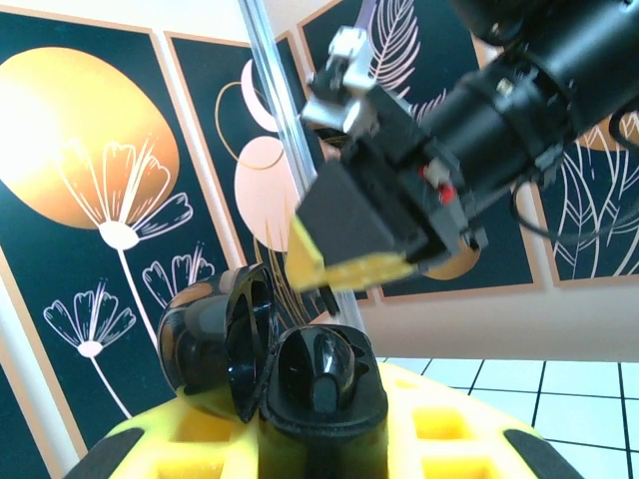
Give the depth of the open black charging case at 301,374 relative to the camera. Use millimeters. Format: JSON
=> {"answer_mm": 72}
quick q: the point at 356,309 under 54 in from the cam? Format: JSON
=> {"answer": true}
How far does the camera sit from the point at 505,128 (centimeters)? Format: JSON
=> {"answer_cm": 17.1}
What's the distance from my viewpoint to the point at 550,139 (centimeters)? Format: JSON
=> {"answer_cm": 17.2}
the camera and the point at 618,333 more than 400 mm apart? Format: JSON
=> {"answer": true}
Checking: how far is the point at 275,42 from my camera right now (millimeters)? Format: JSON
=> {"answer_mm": 863}
